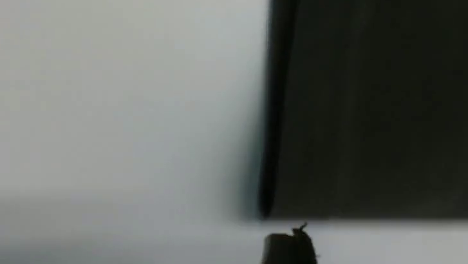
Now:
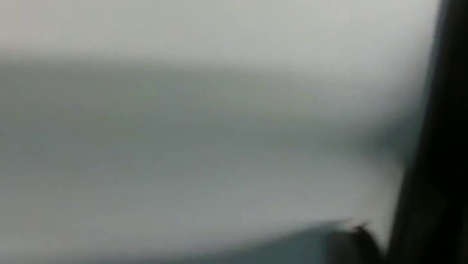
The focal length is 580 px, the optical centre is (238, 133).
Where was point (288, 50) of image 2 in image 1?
[184, 29]
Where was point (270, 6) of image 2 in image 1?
[173, 6]
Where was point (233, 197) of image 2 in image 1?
[163, 111]
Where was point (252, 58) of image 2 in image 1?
[166, 34]
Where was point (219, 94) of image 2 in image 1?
[150, 54]
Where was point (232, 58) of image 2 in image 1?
[155, 34]
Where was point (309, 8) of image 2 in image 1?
[194, 6]
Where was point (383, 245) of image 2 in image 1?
on the gripper
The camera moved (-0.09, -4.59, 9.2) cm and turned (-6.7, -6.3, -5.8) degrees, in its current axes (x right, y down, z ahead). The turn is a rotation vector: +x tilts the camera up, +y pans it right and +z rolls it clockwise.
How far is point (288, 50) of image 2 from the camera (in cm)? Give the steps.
Same point in image 1: (184, 29)
Lens distortion: small
Without the rotation = (184, 29) rotated by (6.7, 6.3, 5.8) degrees = (262, -44)
Parallax in y = -44 - 50 = -94 px
Pixels from centre = -44 - 133 = -177 px
Depth = (focal length * move down - pixels from centre * move ahead) / parallax = (580 * (-4.59) - (-177) * 9.2) / (-94) = (-2662.2 - (-1628.4)) / (-94) = -1033.8 / (-94) = 11.0 cm
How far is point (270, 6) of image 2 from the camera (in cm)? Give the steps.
Same point in image 1: (173, 6)
Lens distortion: small
Without the rotation = (173, 6) rotated by (6.7, 6.3, 5.8) degrees = (253, -69)
Parallax in y = -69 - 6 = -75 px
Pixels from centre = -69 - 133 = -202 px
Depth = (focal length * move down - pixels from centre * move ahead) / parallax = (580 * (-4.59) - (-202) * 9.2) / (-75) = (-2662.2 - (-1858.4)) / (-75) = -803.8 / (-75) = 10.7 cm
